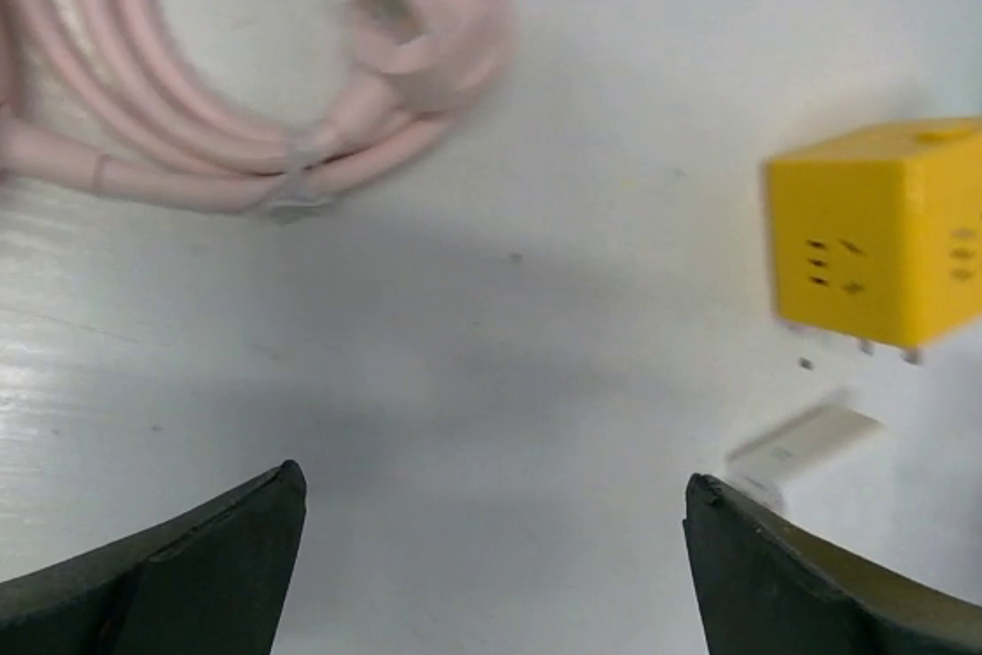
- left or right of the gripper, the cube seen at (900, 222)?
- right
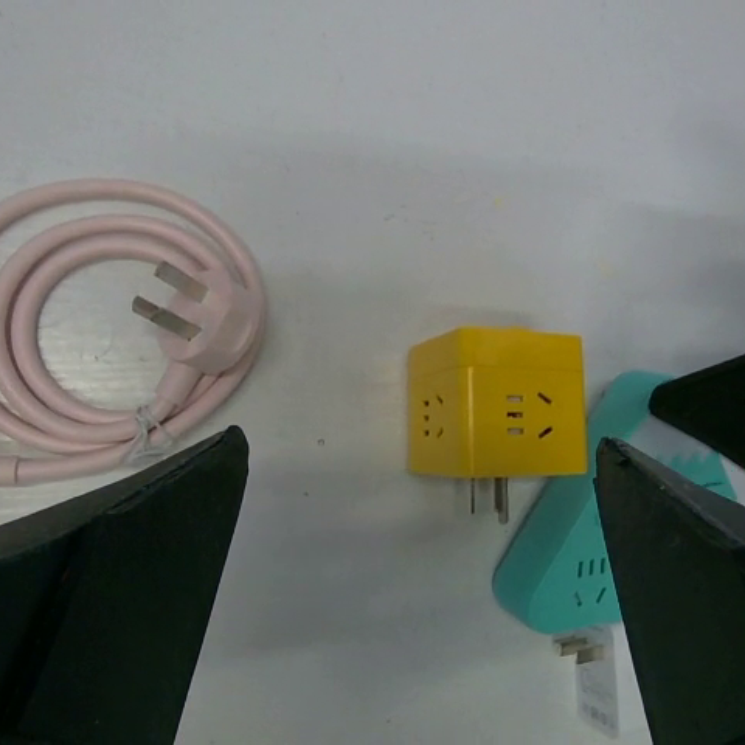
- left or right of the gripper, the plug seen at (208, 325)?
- left
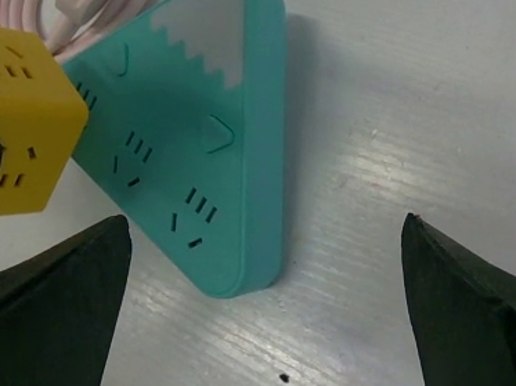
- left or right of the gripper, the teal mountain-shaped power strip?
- left
